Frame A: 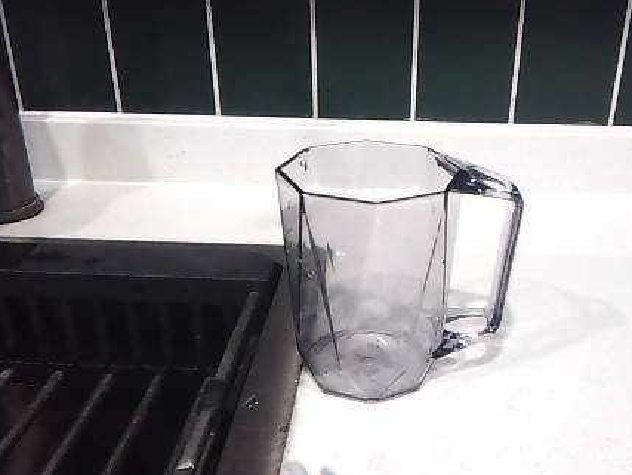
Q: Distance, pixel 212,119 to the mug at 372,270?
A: roughly 31 cm
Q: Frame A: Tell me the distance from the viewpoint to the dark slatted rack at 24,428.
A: roughly 40 cm
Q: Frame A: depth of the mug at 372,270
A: roughly 27 cm
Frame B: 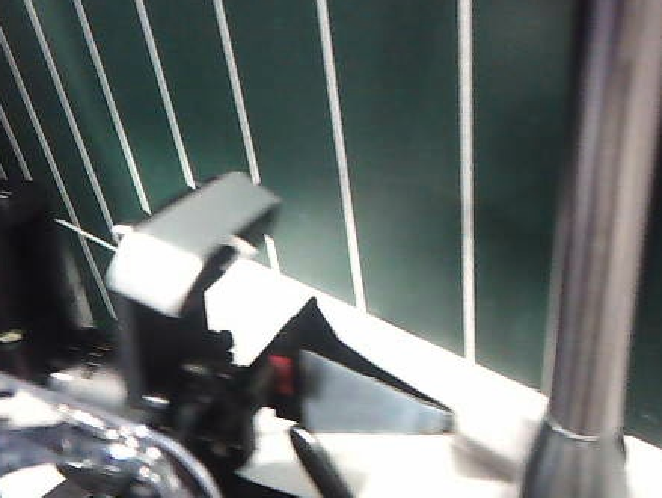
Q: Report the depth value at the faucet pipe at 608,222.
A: roughly 18 cm
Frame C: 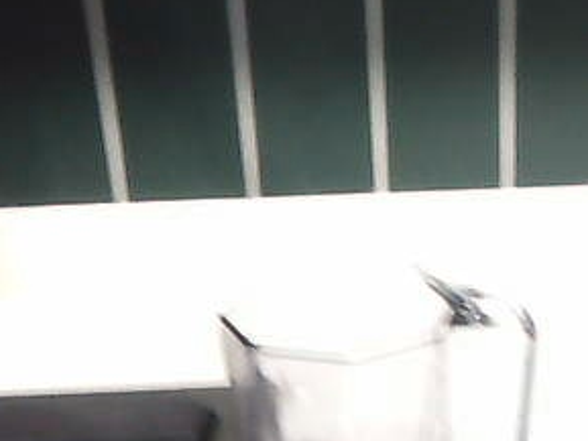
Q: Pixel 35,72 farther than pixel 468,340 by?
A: roughly 23 cm
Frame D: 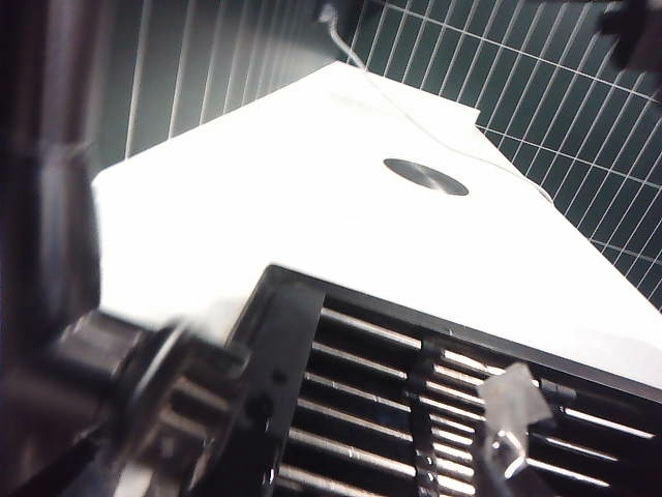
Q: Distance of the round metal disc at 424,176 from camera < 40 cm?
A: no
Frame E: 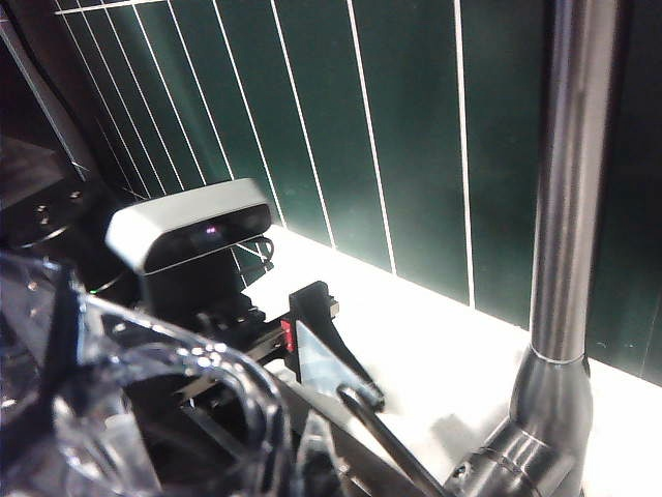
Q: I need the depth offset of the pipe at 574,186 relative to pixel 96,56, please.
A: roughly -47 cm
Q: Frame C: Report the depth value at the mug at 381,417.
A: roughly 29 cm
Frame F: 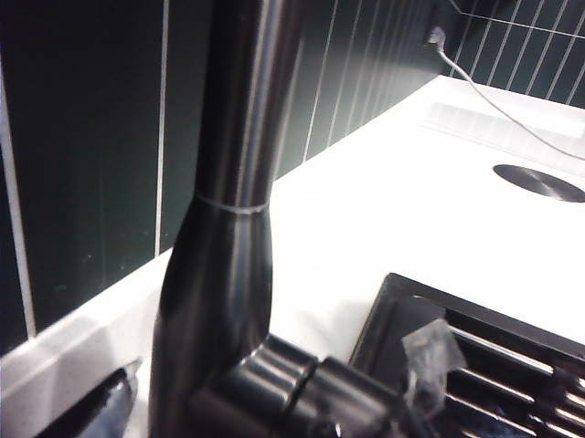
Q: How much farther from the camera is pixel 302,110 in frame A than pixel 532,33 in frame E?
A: 31 cm
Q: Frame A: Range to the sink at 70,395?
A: roughly 42 cm
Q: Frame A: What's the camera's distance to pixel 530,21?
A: roughly 49 cm
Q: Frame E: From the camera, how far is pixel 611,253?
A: roughly 26 cm
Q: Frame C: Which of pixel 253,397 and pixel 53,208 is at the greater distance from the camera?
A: pixel 53,208
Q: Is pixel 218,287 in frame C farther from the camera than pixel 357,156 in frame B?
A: yes
